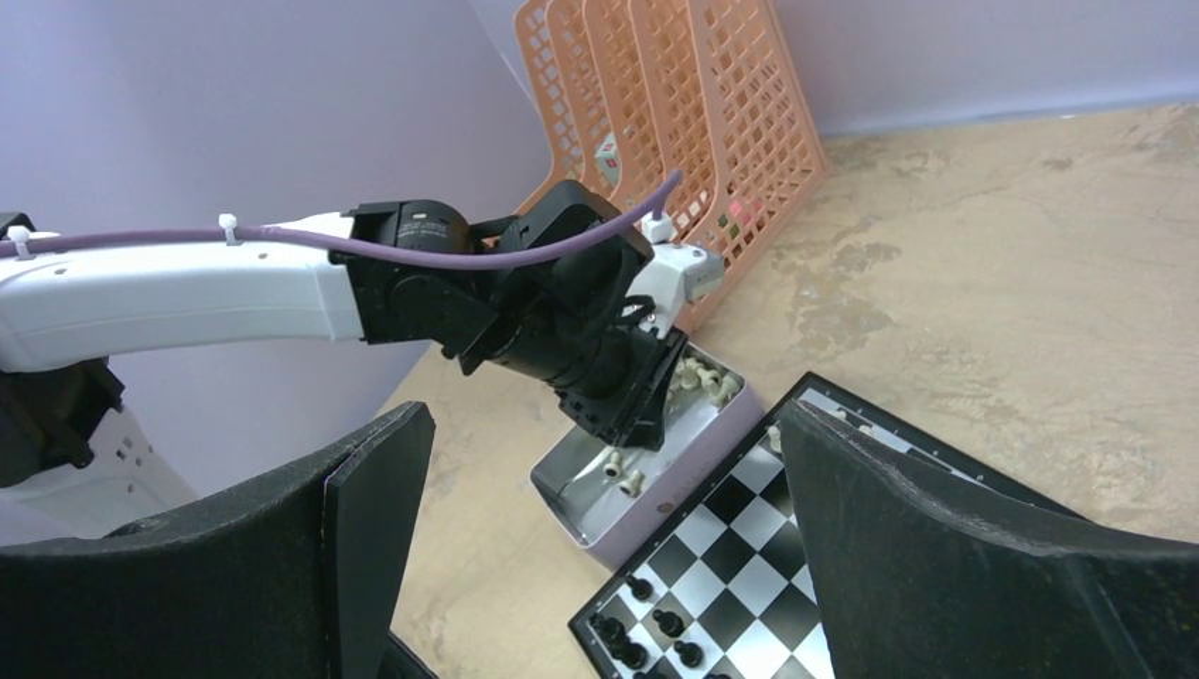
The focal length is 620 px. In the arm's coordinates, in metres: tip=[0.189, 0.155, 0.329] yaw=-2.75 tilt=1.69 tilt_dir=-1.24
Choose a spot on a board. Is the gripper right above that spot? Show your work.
Board: at (721, 566)
Going straight down, the gripper lands: below the image
Error right in the image ≈ -0.082 m
Error up in the image ≈ 0.113 m
Image right, in the arm's axes = (cos(yaw), sin(yaw)) = (cos(-2.75), sin(-2.75)) = (-0.924, -0.382)
Image up, in the arm's axes = (-sin(yaw), cos(yaw)) = (0.382, -0.924)
Move = error right × image right + error up × image up = -0.082 × (-0.924, -0.382) + 0.113 × (0.382, -0.924) = (0.119, -0.073) m
New position = tip + move = (0.189, 0.155) + (0.119, -0.073) = (0.308, 0.082) m
Length of the move = √(0.119² + (-0.073)²) = 0.140 m
Lined up (within 0.02 m)? 0.140 ≥ 0.02, so no
